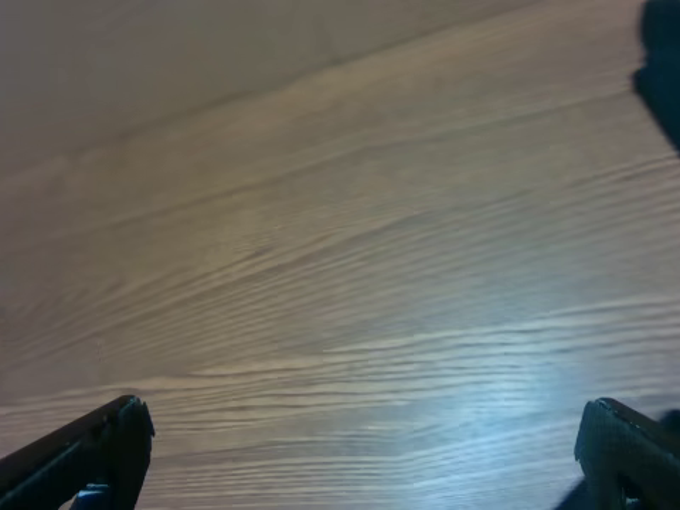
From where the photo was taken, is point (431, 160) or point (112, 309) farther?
point (112, 309)

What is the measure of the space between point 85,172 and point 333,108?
377 mm

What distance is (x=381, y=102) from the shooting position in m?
0.531

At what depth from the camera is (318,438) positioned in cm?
37.4

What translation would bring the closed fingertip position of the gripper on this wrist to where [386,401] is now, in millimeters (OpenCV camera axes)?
(33, 84, 274)

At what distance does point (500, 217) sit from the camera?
16.11 inches

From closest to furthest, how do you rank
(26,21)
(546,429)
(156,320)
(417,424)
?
(546,429) → (417,424) → (156,320) → (26,21)

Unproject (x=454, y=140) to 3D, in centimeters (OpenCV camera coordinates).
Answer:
(11.8, -11.8, 46.9)

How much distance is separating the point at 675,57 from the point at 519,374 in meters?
0.334

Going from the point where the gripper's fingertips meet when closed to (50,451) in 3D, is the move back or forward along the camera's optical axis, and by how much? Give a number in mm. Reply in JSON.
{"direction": "back", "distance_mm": 25}

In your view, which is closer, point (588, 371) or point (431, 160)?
point (588, 371)

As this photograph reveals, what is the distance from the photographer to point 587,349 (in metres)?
0.333

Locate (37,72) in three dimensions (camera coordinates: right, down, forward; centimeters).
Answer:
(-37.5, -22.6, 58.6)

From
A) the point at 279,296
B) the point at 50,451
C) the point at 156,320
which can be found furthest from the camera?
the point at 156,320

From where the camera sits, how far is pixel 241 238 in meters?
0.506

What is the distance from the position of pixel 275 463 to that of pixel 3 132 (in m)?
0.618

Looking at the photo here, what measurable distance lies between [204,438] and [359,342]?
0.526ft

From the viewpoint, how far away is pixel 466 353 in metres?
0.364

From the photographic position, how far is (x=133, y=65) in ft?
1.913

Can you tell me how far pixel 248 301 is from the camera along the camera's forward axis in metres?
0.463

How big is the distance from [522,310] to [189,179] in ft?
1.391

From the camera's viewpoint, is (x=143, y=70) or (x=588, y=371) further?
(x=143, y=70)

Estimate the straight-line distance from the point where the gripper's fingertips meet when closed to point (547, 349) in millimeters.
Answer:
295

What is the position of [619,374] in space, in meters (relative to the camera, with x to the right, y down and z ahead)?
(0.201, 0.086, 0.318)

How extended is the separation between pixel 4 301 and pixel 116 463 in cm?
63.6

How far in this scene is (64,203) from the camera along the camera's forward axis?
0.652 metres

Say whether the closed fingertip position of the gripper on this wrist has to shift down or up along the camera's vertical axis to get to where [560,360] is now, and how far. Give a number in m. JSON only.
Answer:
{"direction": "down", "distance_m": 0.045}
